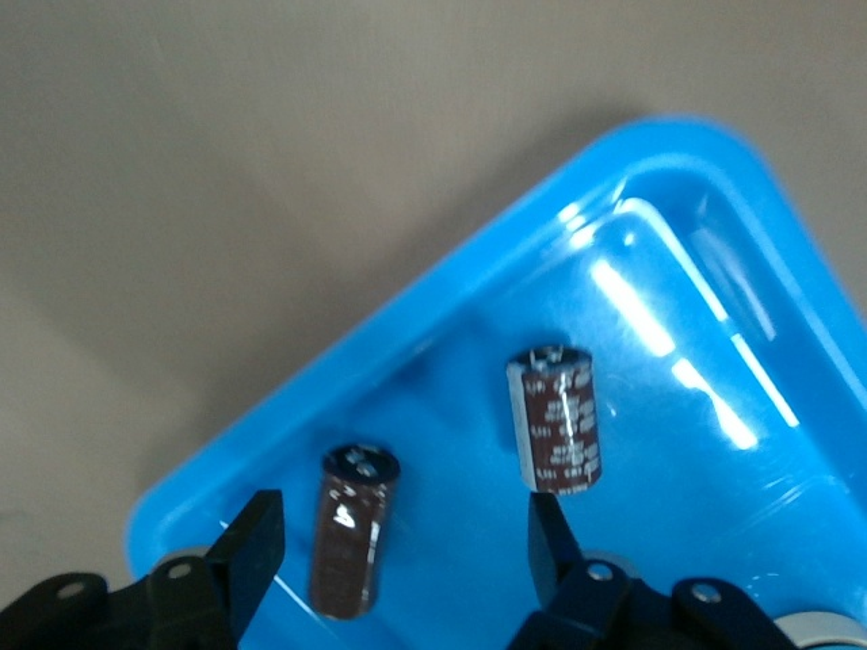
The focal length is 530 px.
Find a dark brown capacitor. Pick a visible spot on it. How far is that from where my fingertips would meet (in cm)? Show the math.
Where the fingertips would meet: pixel (404, 529), depth ≈ 16.4 cm
Dark brown capacitor: pixel (359, 473), depth ≈ 19.4 cm
Forward = object depth - fingertip depth = 19.4 - 16.4 = 3.0 cm
Right of the fingertips ≈ -1.9 cm
Down from the fingertips ≈ -0.9 cm
Straight-line distance = √(forward² + right² + down²) = √(3.0² + (-1.9)² + (-0.9)²) = 3.7 cm
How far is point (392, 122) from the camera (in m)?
0.182
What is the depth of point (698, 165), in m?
0.152
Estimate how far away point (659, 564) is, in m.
0.221
